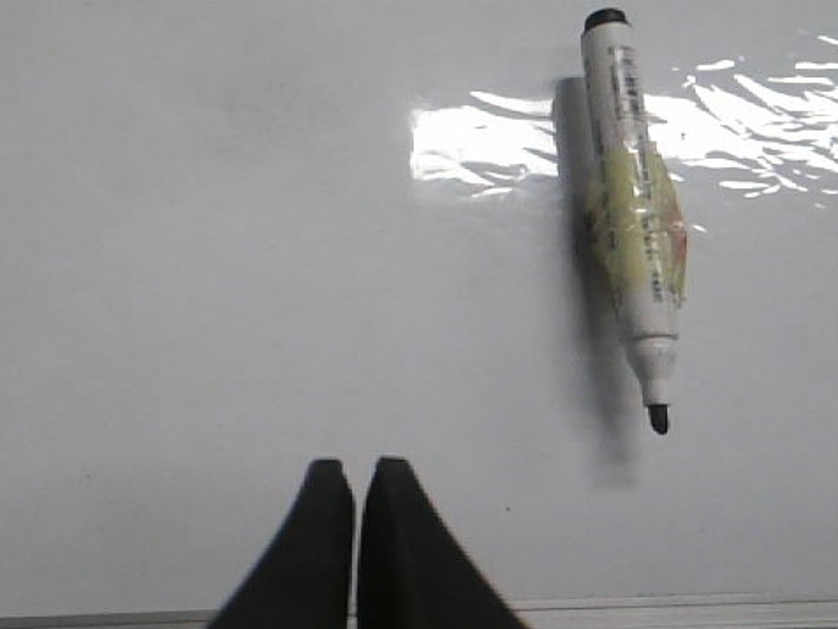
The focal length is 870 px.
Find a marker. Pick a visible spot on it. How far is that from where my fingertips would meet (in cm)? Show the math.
Where the fingertips would meet: pixel (355, 522), depth ≈ 11.6 cm
Marker: pixel (636, 226), depth ≈ 24.6 cm
Ahead = object depth - fingertip depth = 24.6 - 11.6 = 13.0 cm
Right of the fingertips ≈ 7.9 cm
Down from the fingertips ≈ -4.7 cm
Total distance = √(ahead² + right² + down²) = √(13.0² + 7.9² + (-4.7)²) = 15.9 cm
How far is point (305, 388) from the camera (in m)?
0.254
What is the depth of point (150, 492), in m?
0.243
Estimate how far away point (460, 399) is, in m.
0.254
